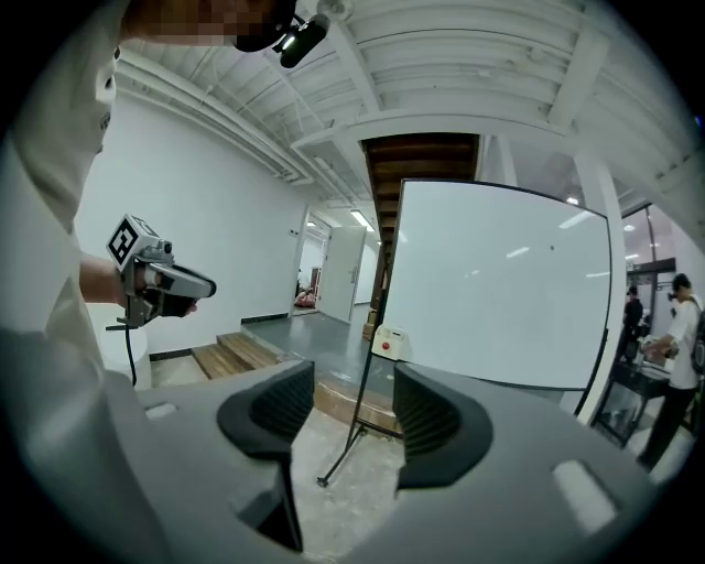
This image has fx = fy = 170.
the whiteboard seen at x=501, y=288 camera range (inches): 22.0
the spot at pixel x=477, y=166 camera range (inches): 54.4
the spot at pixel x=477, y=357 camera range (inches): 22.7
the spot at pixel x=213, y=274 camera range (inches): 63.6
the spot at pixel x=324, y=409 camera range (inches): 48.6
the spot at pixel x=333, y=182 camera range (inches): 94.1
